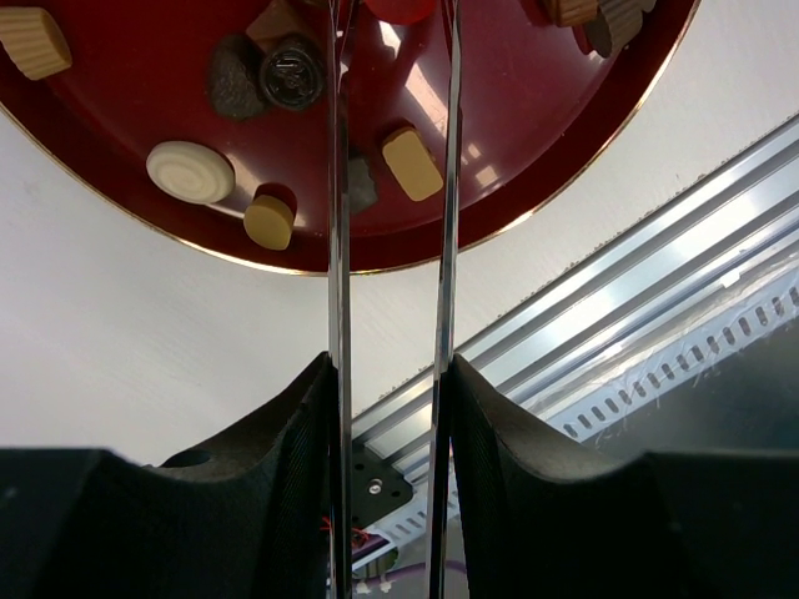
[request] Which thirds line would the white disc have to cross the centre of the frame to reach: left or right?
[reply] right
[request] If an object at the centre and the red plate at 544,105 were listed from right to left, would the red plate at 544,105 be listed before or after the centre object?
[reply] before
